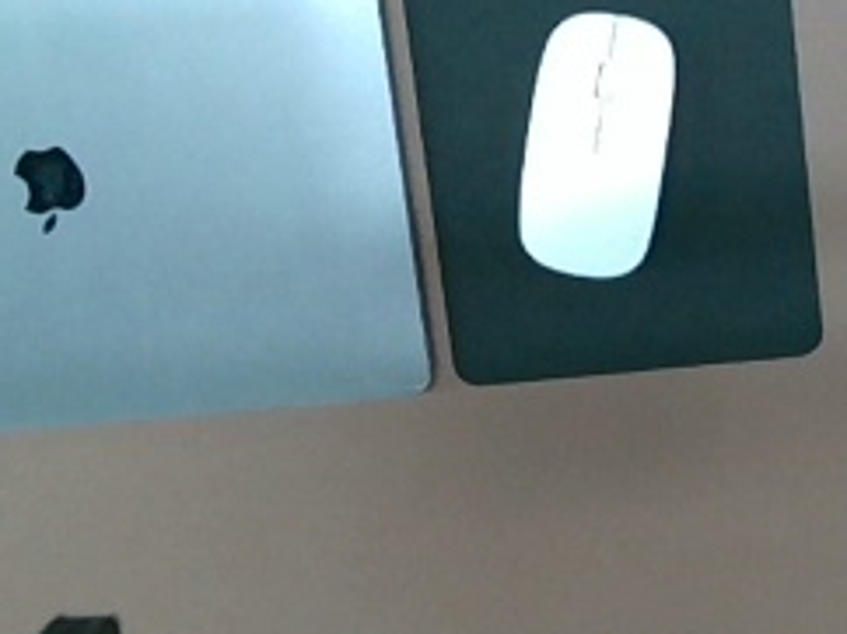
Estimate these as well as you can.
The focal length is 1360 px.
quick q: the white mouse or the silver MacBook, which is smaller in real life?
the white mouse
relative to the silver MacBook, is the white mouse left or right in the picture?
right
